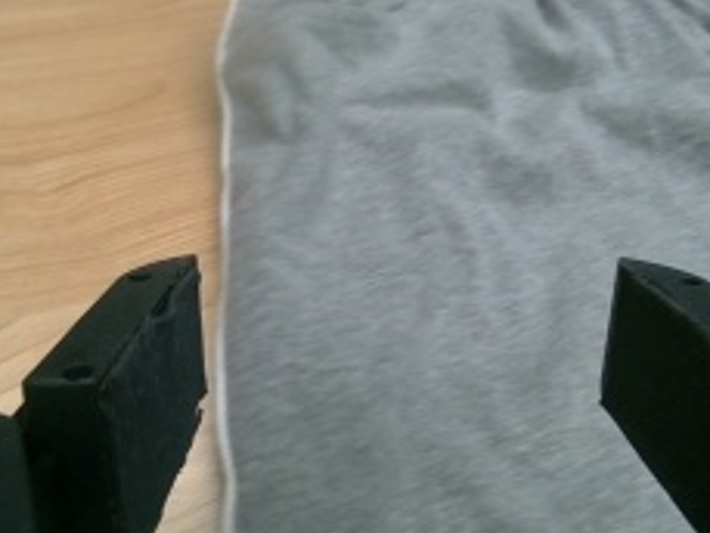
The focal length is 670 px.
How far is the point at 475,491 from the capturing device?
6.51 inches

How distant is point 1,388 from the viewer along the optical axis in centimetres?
16.5

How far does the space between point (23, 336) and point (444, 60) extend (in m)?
0.170

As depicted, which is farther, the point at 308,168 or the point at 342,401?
the point at 308,168

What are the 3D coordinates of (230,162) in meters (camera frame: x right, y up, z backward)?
(-0.040, 0.033, -0.213)

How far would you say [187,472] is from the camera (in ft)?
0.525

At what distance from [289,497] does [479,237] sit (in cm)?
10.4

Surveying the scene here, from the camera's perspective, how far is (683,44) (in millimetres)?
291

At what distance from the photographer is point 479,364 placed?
0.619 feet

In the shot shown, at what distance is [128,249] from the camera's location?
199 millimetres

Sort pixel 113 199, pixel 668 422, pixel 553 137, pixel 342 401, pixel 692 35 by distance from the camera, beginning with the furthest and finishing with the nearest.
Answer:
pixel 692 35 → pixel 553 137 → pixel 113 199 → pixel 342 401 → pixel 668 422

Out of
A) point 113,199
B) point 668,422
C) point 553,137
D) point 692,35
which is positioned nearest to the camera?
point 668,422

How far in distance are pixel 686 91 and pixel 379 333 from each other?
173 mm

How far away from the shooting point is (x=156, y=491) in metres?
0.079

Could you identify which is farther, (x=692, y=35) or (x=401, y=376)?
(x=692, y=35)

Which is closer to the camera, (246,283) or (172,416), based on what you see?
(172,416)

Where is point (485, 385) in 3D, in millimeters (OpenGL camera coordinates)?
(35, -33, -185)

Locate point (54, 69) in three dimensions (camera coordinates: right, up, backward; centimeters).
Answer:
(-11.3, 7.4, -24.8)

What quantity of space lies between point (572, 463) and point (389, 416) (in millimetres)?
49

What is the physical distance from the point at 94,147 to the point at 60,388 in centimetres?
17.8

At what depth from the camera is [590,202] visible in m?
0.236

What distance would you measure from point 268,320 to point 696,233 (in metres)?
0.157

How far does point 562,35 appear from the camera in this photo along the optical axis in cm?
27.7
